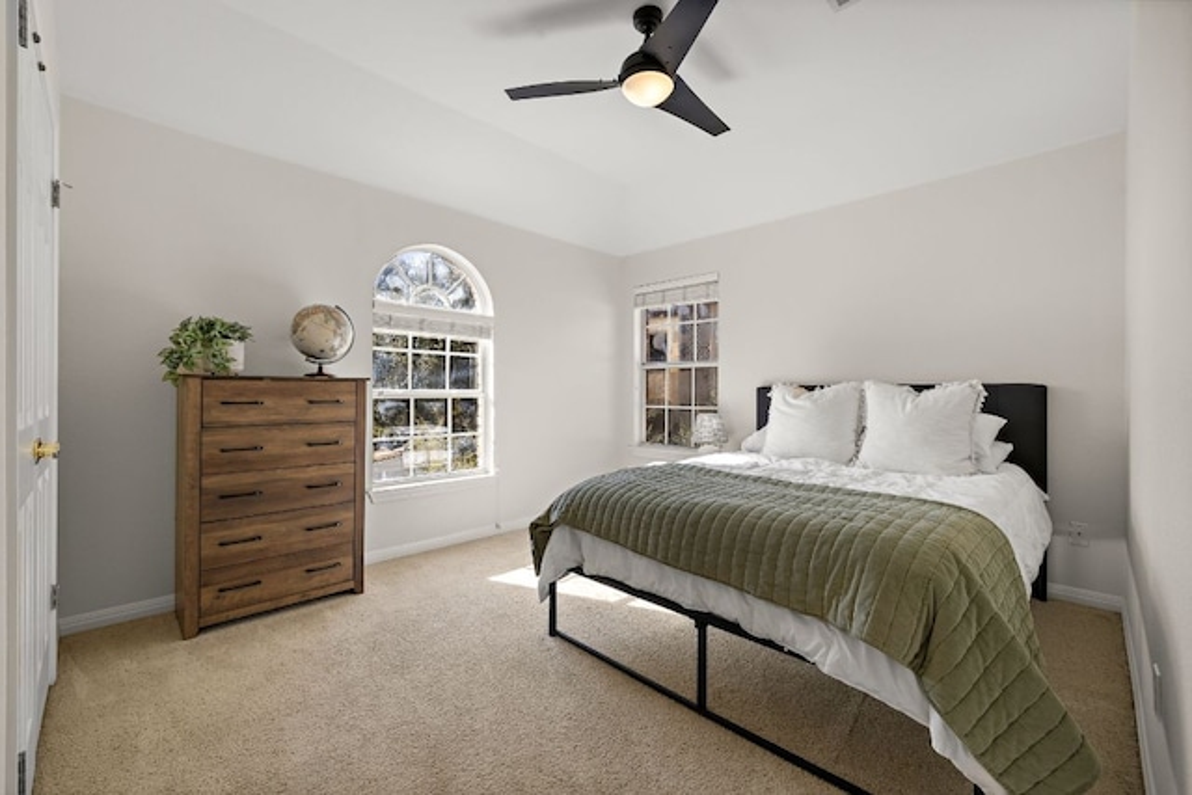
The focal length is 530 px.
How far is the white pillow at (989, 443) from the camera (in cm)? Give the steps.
Opposite edges: (986, 413), (992, 473)
True span ≈ 32.9 cm
Span in pixels = √((992 - 986)² + (473 - 413)²) = 60 px
Depth = focal length · true span / span in pixels = 530 · 32.9 / 60 = 290.6 cm
